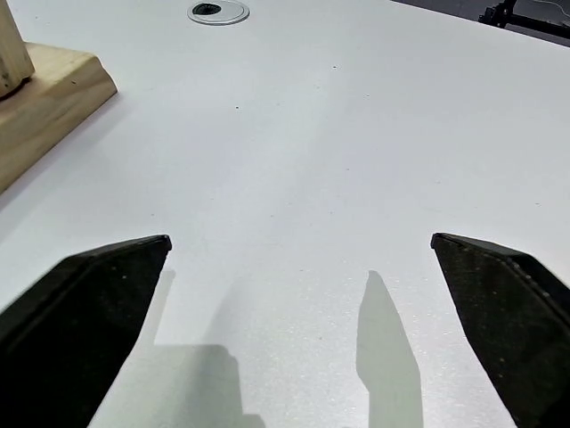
viewer distance to the surface at (515, 323) - 6.5 centimetres
the surface at (557, 61) / the surface at (287, 94) distance - 25.1 centimetres
depth reading for the surface at (238, 168) - 16.2 centimetres
which nearer the surface at (287, 94) or the surface at (531, 279) - the surface at (531, 279)
the surface at (557, 61) camera distance - 23.6 centimetres
straight-line distance the surface at (531, 279) to the surface at (258, 213) - 11.3 centimetres
sensor-to-surface at (258, 213) distance - 14.6 centimetres
the surface at (27, 171) distance from lens - 15.5 centimetres
